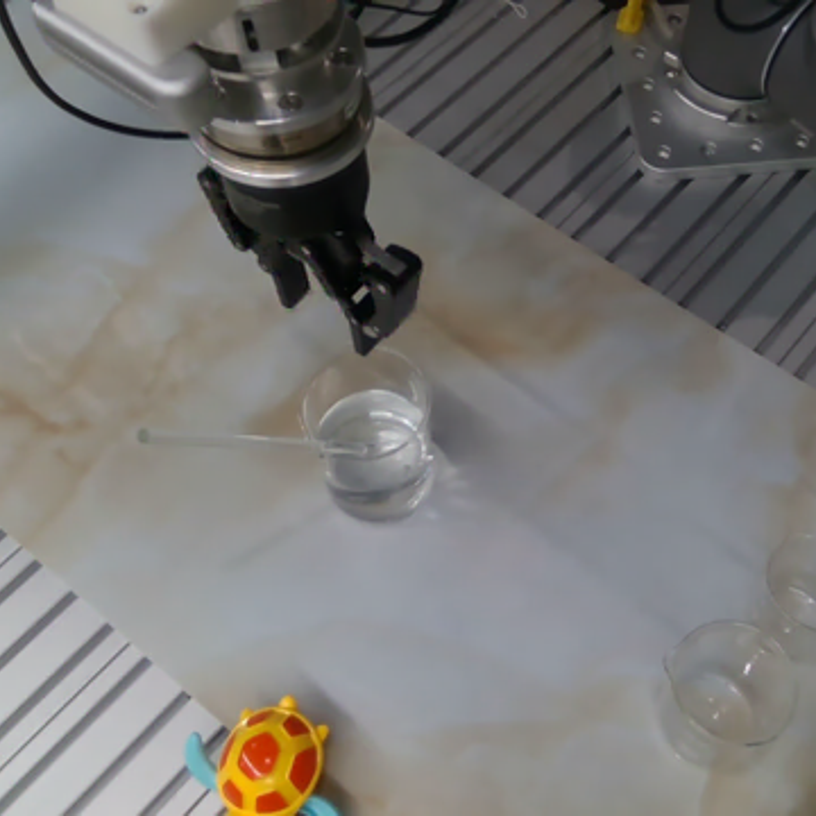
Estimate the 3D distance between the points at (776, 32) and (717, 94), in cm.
10.3
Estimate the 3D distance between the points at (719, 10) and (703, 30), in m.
0.03
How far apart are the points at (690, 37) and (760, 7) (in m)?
0.09
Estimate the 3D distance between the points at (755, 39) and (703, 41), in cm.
6.2
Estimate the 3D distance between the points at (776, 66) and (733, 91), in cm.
7.8
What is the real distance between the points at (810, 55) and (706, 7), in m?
0.11
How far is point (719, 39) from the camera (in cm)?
94.5
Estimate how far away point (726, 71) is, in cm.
96.9
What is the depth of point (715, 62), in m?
0.97
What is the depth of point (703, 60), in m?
0.98
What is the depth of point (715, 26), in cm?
93.9
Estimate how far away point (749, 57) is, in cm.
92.9
